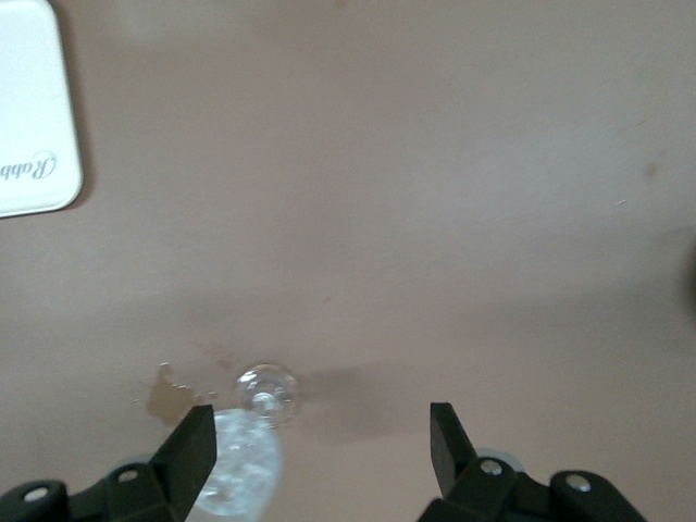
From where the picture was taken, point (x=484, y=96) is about 0.429 m away.
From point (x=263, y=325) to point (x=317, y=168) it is 0.174 m.
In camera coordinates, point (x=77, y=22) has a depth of 0.427 m.
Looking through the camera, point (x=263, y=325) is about 0.444 m away.
